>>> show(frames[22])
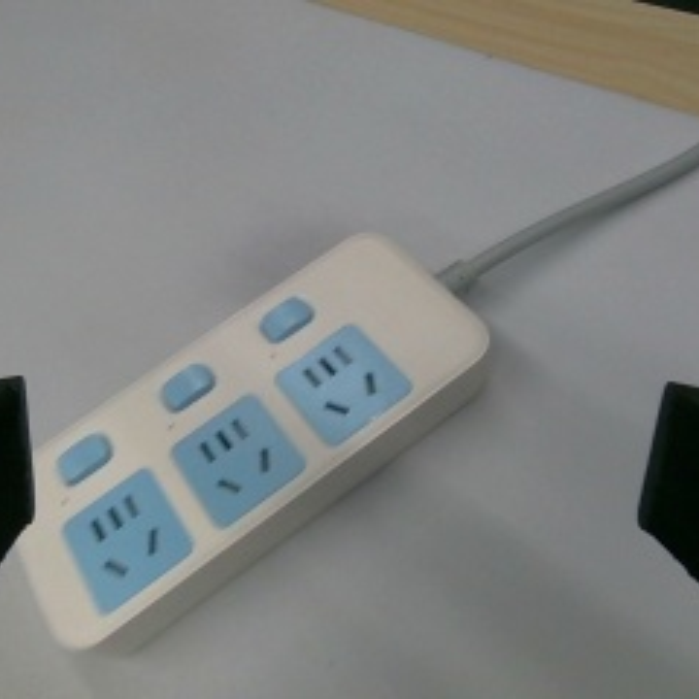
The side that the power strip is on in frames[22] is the left.
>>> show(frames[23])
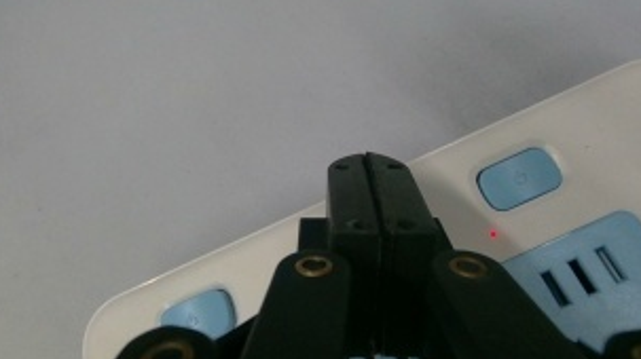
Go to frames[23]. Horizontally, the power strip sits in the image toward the right.
